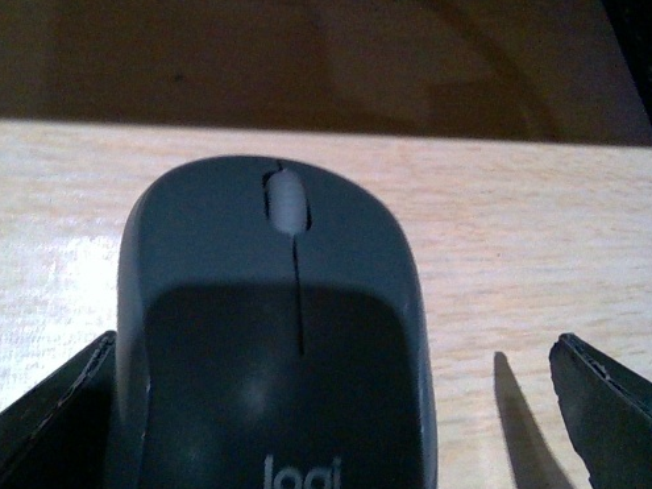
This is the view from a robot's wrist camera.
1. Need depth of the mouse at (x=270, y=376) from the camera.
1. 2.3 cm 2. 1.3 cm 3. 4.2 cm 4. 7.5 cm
4
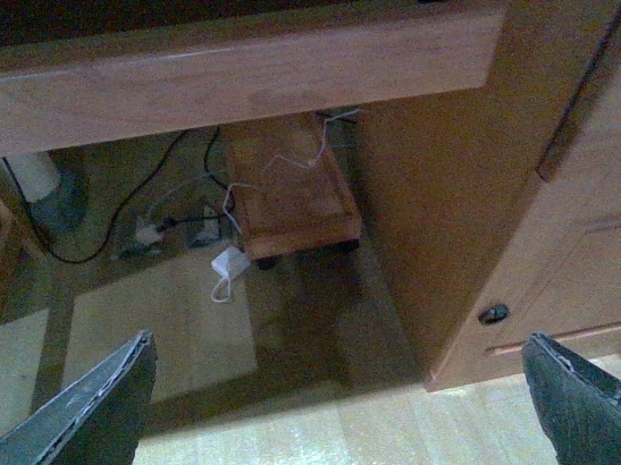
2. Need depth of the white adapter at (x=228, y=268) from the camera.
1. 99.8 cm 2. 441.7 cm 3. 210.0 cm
1
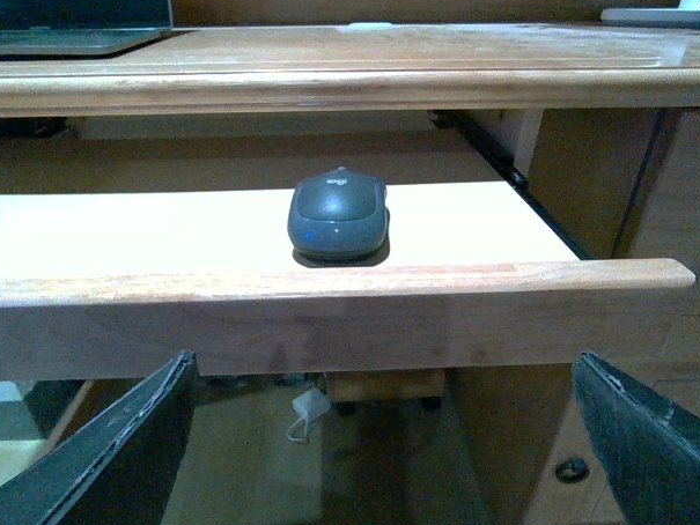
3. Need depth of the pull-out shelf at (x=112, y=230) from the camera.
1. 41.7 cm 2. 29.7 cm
2
